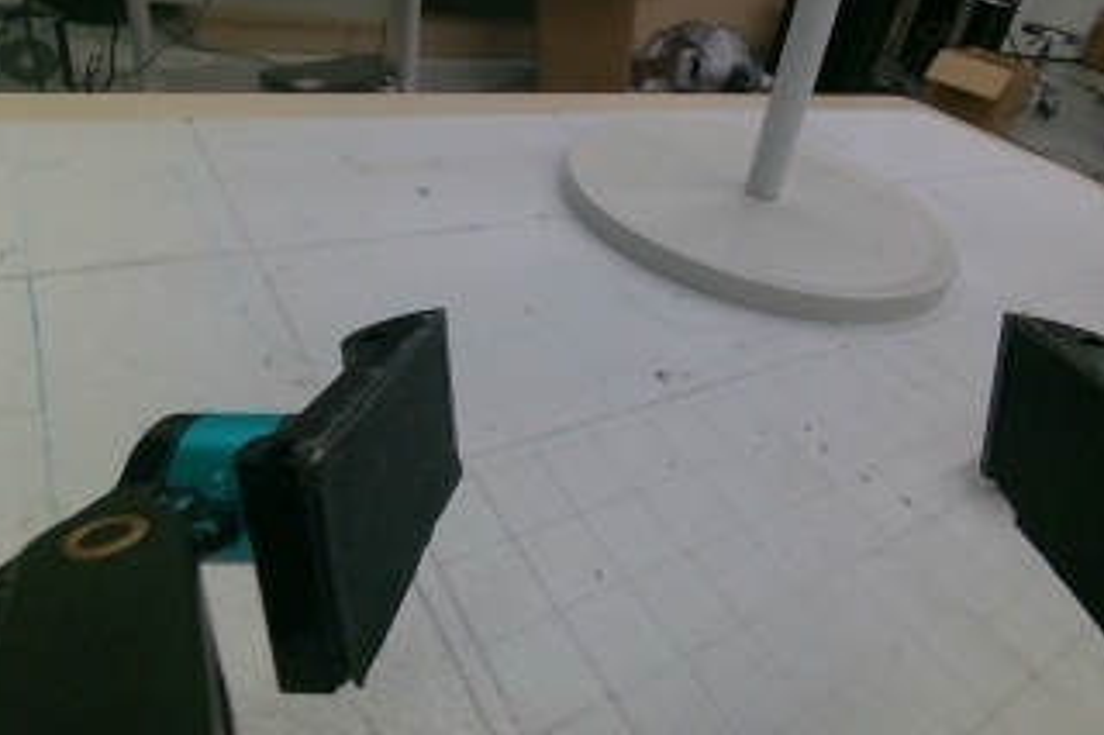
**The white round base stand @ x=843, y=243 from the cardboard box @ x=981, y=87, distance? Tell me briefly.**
roughly 2791 millimeters

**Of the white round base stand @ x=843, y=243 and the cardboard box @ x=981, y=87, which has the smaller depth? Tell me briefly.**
The white round base stand.

